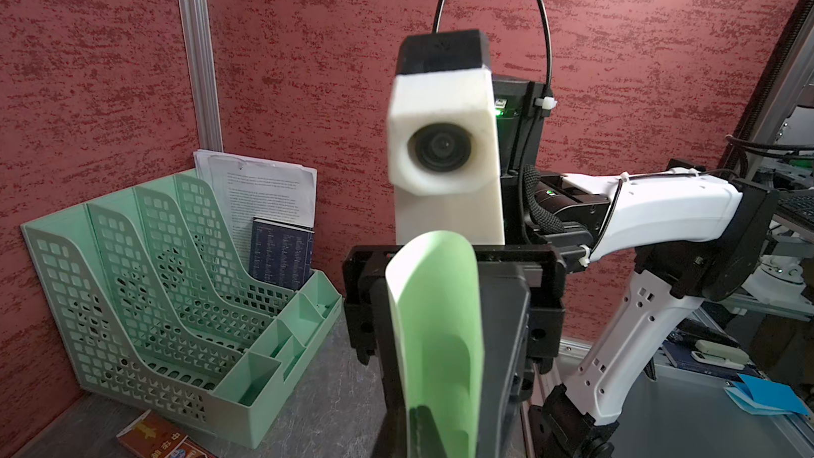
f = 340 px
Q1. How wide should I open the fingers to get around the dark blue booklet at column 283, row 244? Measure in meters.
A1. 0.130 meters.

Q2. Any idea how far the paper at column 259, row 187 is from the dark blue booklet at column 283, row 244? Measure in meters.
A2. 0.119 meters.

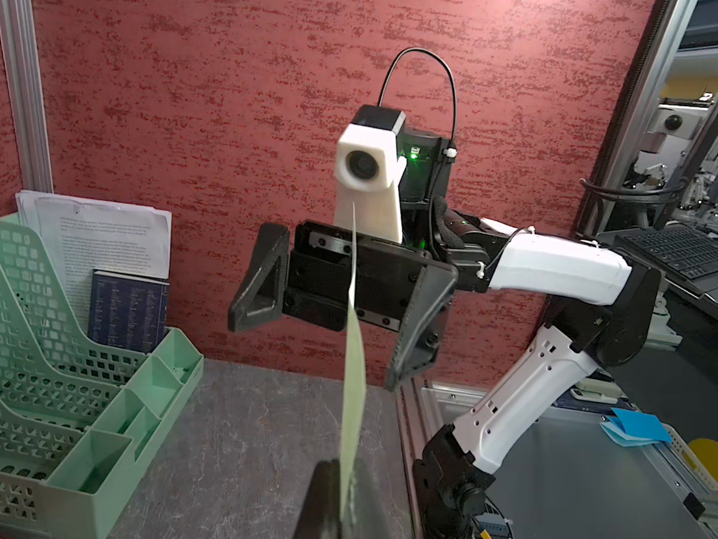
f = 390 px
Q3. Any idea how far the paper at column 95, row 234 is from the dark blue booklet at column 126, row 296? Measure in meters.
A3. 0.116 meters.

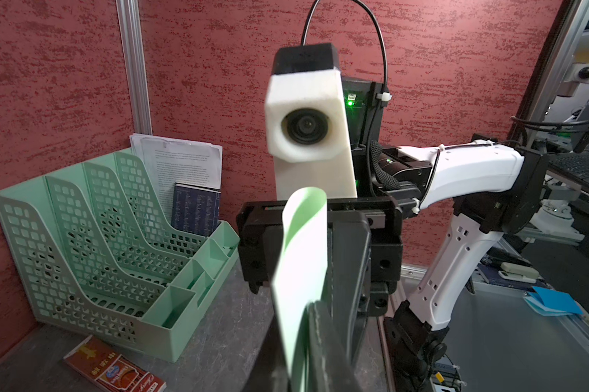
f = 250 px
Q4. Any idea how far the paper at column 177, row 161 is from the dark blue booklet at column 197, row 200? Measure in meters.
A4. 0.118 meters.

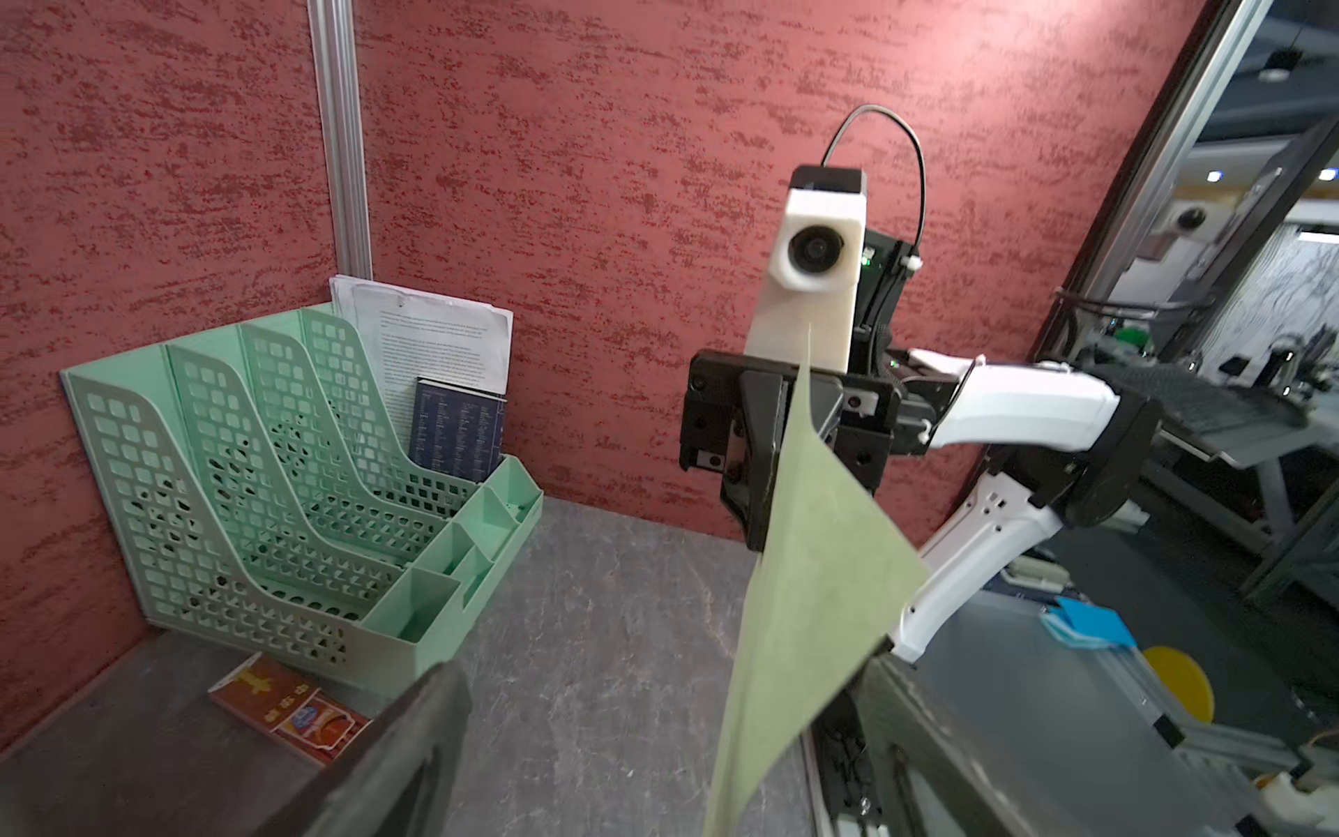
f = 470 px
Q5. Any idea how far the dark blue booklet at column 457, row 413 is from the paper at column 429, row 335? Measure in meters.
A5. 0.112 meters.

